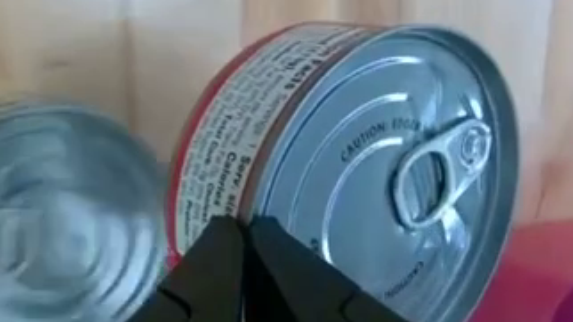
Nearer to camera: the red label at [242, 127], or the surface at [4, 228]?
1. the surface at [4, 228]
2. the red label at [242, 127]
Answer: 2. the red label at [242, 127]
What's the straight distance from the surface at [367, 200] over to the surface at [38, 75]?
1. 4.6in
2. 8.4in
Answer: 1. 4.6in
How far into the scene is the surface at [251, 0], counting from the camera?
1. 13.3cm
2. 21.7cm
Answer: 2. 21.7cm
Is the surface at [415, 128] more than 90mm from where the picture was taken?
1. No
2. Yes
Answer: 2. Yes
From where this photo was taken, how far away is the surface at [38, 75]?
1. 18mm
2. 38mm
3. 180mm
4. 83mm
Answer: 3. 180mm
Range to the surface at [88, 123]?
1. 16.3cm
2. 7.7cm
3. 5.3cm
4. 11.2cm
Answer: 1. 16.3cm
